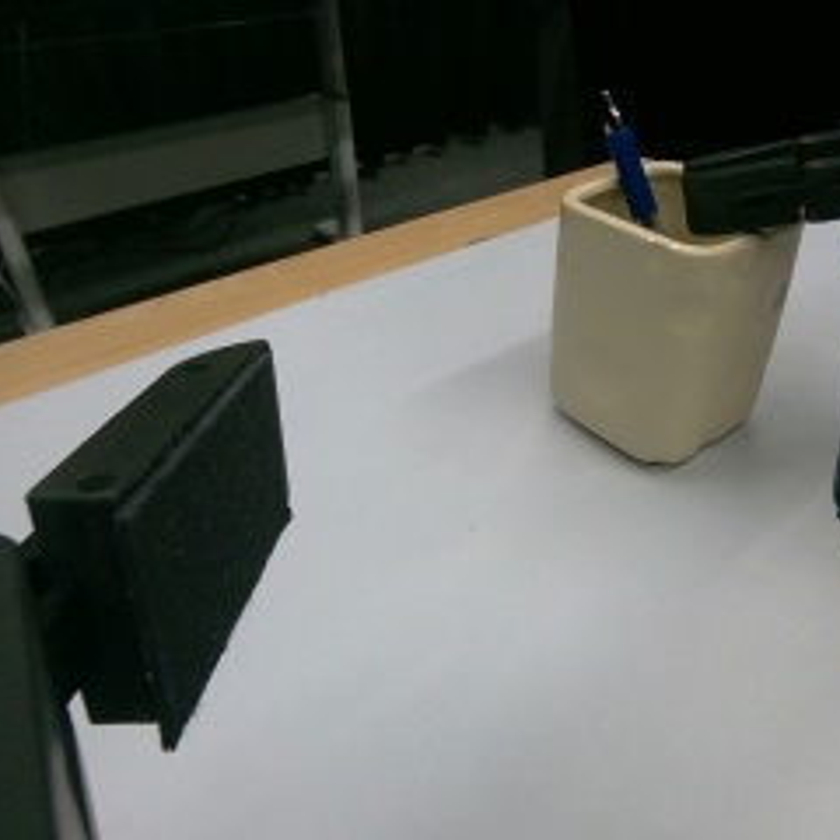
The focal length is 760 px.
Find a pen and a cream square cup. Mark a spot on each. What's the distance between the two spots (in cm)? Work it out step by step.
Pen: at (617, 131), depth ≈ 29.5 cm
Cream square cup: at (666, 299), depth ≈ 28.9 cm
Gap across the image ≈ 6.9 cm
Depth gap = 29.5 - 28.9 = 0.6 cm
Straight-line distance = √(gap across the image² + depth gap²) = √(6.9² + 0.6²) = 6.9 cm
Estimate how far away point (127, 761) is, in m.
0.232
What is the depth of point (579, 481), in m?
0.338
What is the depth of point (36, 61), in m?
1.653
